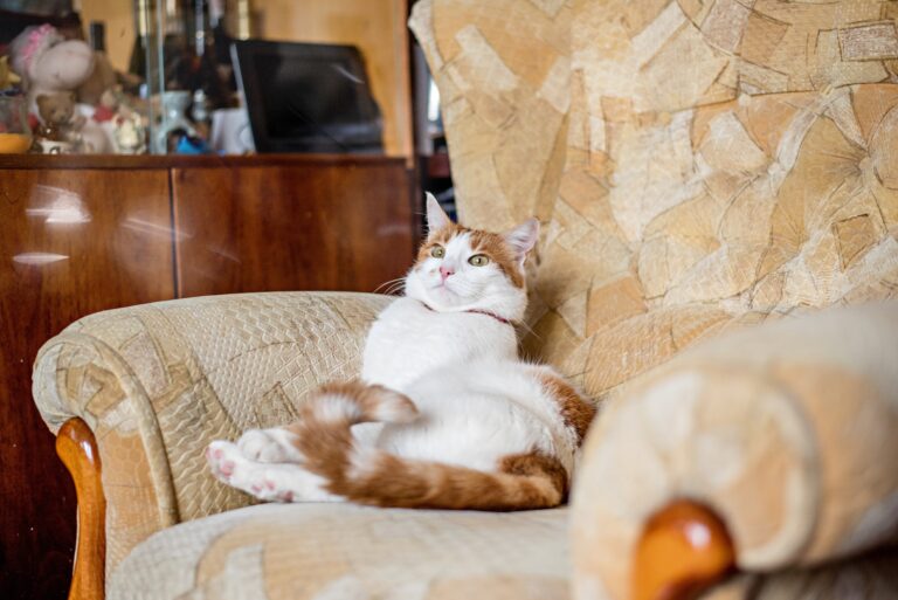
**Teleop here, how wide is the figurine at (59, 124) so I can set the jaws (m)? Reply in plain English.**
Maybe 0.07 m.

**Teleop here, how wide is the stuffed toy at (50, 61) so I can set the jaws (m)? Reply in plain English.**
Maybe 0.12 m.

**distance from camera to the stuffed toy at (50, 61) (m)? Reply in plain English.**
About 1.92 m.

